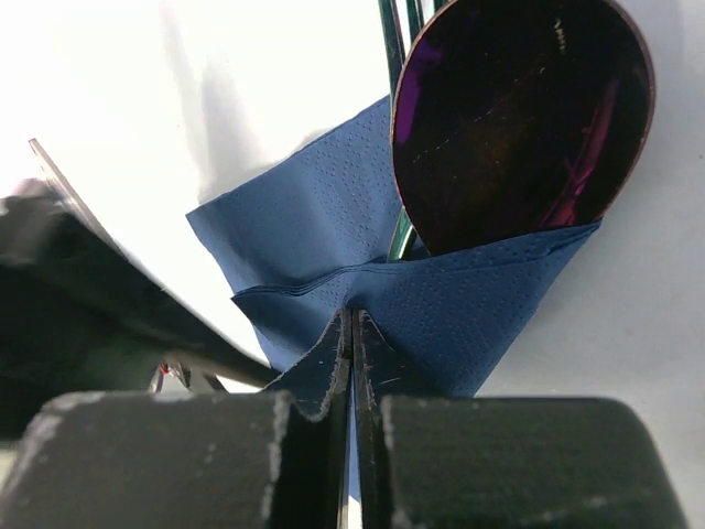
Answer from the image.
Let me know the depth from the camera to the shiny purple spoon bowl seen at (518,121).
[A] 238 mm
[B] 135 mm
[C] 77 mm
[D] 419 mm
C
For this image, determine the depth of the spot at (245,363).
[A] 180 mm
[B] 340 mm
A
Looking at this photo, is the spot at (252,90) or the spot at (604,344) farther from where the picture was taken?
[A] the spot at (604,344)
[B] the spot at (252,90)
B
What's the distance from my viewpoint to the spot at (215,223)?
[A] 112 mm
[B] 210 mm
B
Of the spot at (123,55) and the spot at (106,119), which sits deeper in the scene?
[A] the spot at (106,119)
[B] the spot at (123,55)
A
